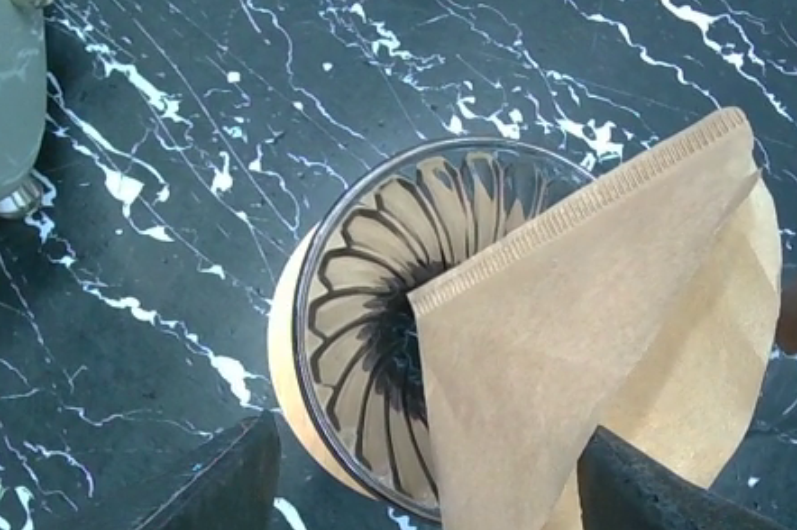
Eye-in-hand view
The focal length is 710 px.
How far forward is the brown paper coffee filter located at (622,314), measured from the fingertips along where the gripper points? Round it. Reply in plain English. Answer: That'd be 4 centimetres.
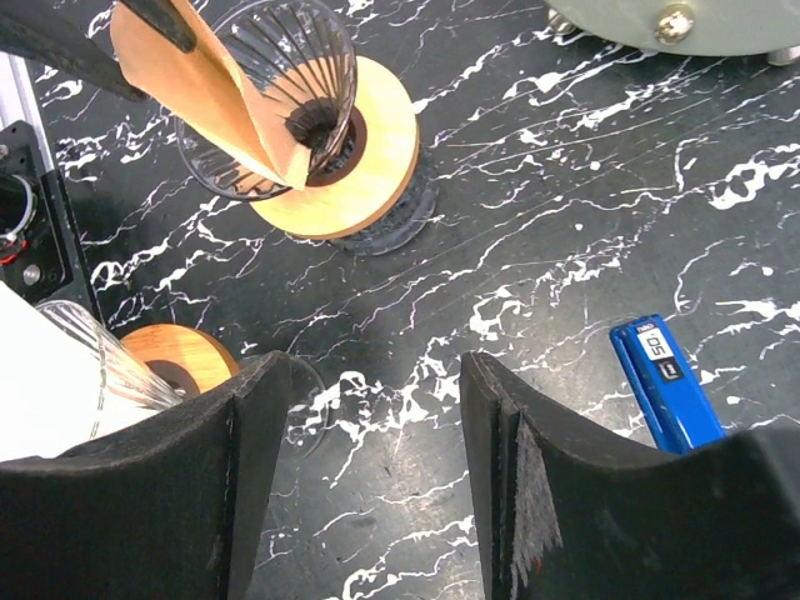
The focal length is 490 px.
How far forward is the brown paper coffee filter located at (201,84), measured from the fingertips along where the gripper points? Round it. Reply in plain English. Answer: That'd be 12 centimetres.
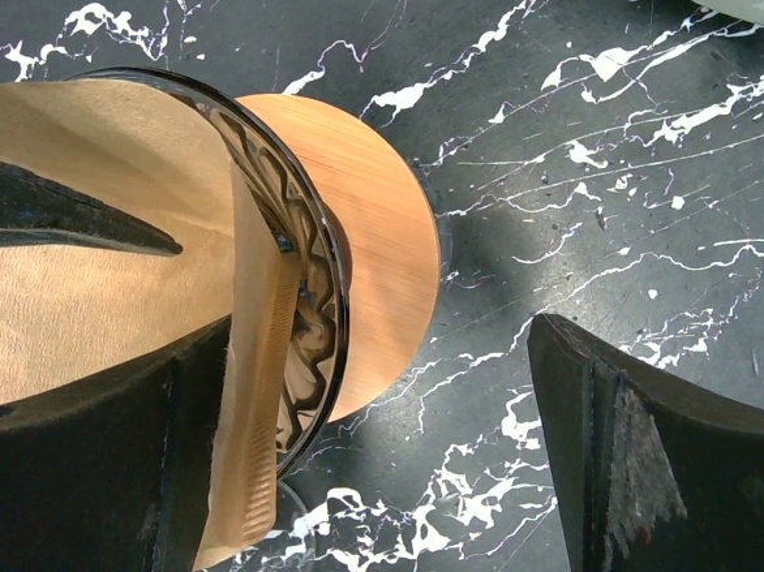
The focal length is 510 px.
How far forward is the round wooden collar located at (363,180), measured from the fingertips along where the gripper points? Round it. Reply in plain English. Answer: That'd be 5 centimetres.
